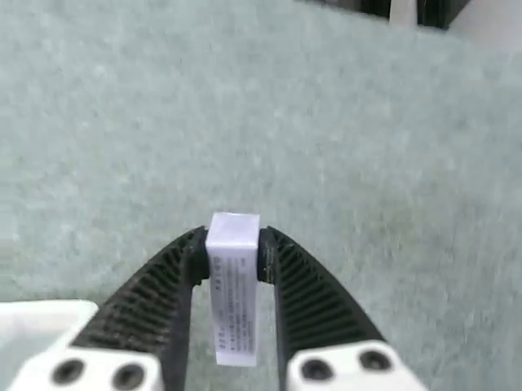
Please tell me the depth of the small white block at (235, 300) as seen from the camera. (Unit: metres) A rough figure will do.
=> It's about 0.14 metres away.
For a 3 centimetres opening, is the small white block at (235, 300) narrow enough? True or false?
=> true
